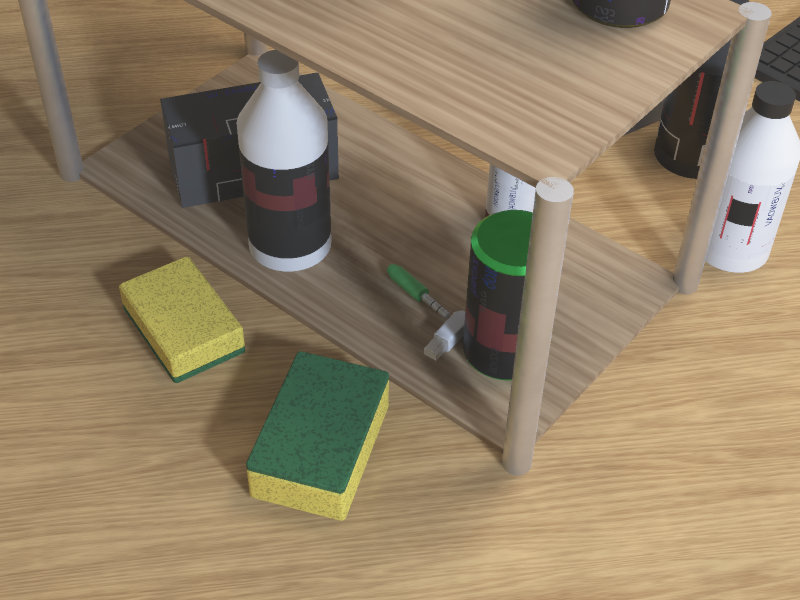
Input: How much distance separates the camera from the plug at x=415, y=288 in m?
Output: 1.013 m
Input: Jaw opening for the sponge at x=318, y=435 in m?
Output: 0.076 m
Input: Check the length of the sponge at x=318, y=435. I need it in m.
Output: 0.114 m
